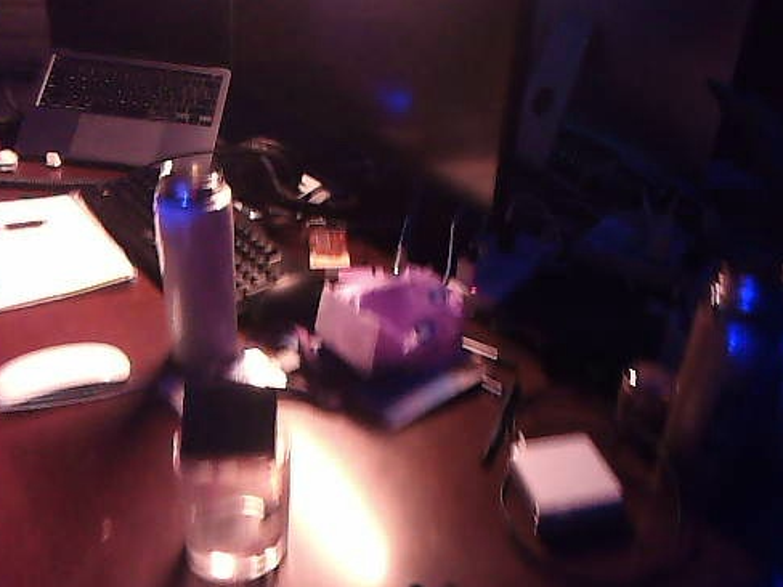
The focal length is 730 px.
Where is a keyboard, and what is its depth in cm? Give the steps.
Pixel: (98, 85)
Endpoints: (46, 80), (217, 100)
Apparent size = √((217 − 46)² + (100 − 80)²) = 172 px
True size ≈ 28.0 cm
Depth = focal length × true size / apparent size = 730 × 28.0 / 172 = 118.8 cm
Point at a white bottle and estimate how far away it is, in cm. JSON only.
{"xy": [191, 198], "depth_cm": 66.4}
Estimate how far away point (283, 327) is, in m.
0.811
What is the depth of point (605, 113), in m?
1.403
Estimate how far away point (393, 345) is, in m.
0.729
